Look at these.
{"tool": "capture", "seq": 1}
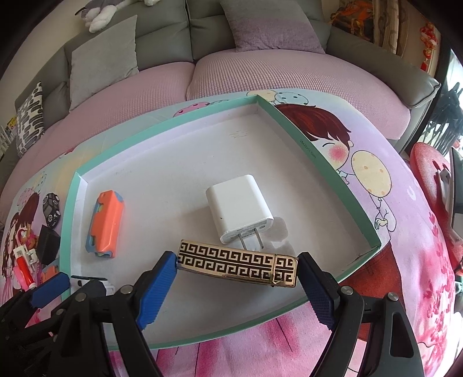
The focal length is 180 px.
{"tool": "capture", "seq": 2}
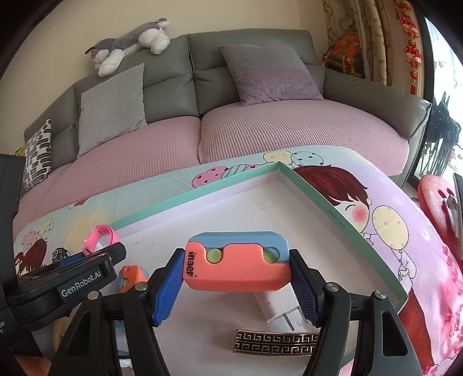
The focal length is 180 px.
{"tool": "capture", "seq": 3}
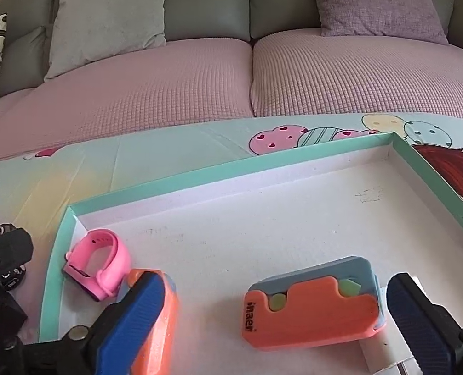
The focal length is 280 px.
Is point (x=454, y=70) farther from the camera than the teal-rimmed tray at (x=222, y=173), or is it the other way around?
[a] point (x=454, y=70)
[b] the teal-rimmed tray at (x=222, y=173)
a
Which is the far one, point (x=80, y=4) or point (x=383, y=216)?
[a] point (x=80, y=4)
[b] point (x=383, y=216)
a
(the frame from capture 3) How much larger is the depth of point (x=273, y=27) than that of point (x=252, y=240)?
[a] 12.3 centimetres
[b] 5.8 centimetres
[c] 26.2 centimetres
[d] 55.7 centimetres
d
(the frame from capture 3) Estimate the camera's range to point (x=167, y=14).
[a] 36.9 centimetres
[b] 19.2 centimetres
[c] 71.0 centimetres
c
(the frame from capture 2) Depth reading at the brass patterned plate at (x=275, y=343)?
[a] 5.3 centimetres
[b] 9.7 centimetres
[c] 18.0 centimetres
b
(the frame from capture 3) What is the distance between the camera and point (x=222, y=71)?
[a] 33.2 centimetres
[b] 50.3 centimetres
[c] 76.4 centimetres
b
